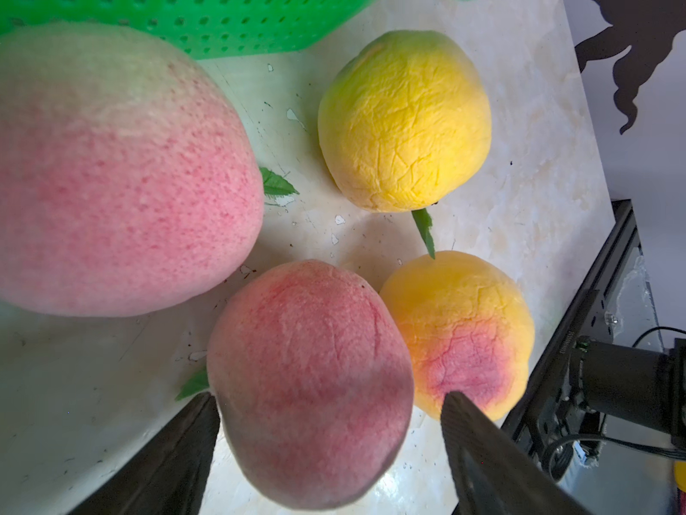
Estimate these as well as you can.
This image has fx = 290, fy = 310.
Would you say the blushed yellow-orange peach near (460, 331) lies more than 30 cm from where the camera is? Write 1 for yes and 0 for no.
0
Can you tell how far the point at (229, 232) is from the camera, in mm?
Its depth is about 75 mm.
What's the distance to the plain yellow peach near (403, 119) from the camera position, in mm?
It's roughly 106 mm from the lens.
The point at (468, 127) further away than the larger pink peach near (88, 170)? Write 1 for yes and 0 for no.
1
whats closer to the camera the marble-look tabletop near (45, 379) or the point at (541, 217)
I'd say the marble-look tabletop near (45, 379).
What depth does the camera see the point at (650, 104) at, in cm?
About 42 cm from the camera.
